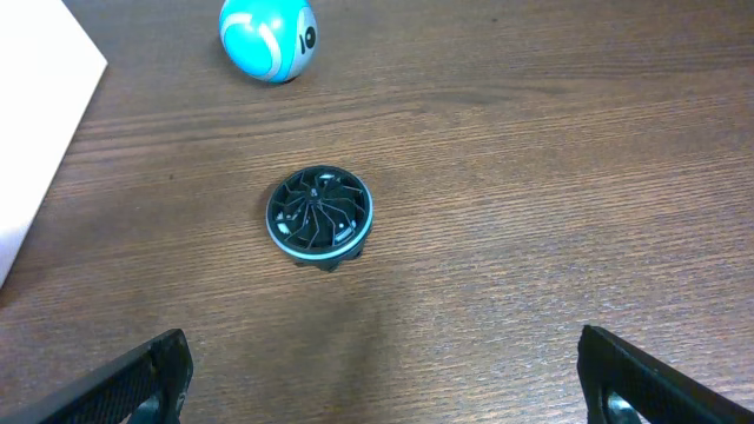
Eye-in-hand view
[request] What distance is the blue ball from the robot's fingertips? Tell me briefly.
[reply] Close to 19.7cm.
